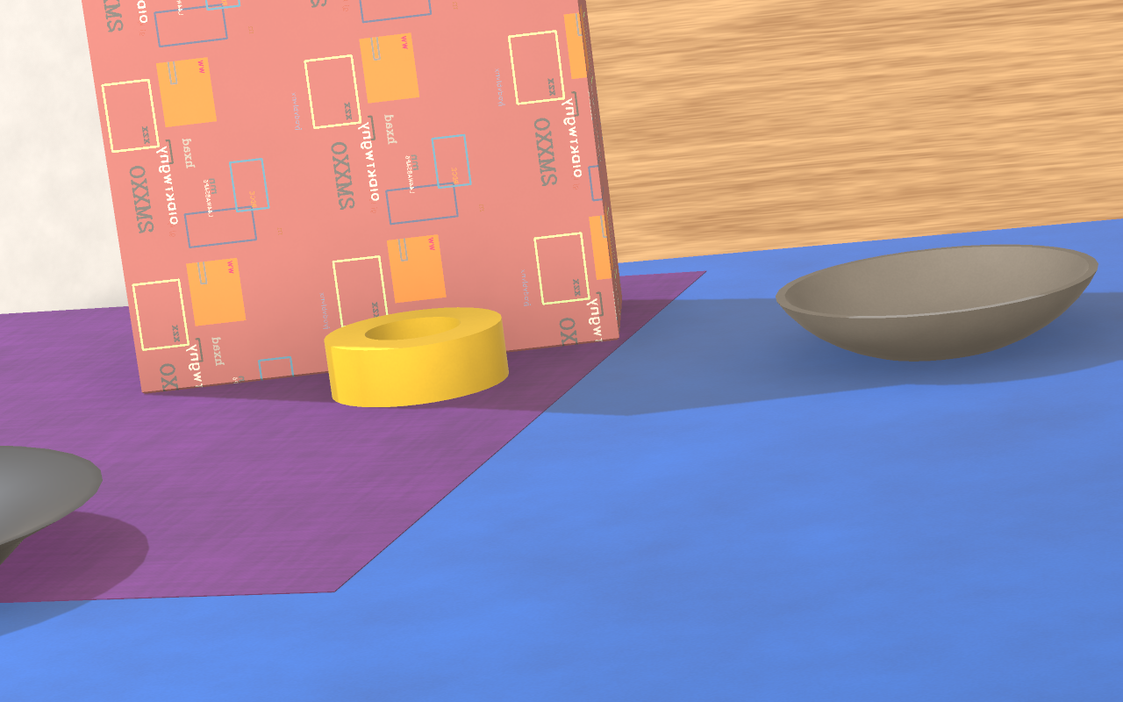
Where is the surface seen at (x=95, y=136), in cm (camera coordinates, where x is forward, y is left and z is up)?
(502.6, 68.3, 31.4)

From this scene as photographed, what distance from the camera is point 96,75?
45.20 inches

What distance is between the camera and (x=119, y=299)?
199.89 inches

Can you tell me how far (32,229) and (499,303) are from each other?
3.88 metres

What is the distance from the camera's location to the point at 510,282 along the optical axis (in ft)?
3.80

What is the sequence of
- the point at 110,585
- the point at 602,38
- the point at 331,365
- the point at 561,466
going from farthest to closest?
the point at 602,38
the point at 331,365
the point at 561,466
the point at 110,585

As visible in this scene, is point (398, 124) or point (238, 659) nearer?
point (238, 659)

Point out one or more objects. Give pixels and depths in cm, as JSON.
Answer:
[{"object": "bowl", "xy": [939, 292], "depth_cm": 113.4}]

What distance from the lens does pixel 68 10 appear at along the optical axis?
195.98 inches

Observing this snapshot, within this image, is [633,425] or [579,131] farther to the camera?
[579,131]

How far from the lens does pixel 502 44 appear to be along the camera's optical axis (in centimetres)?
114.1

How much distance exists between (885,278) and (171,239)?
0.24 m

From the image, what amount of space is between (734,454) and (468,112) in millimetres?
205

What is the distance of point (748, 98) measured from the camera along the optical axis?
2730 millimetres

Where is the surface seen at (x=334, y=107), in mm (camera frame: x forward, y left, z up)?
(1148, 76, 81)

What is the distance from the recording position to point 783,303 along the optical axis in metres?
1.09

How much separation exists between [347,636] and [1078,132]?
1902 mm

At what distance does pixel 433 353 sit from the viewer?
110.2 cm
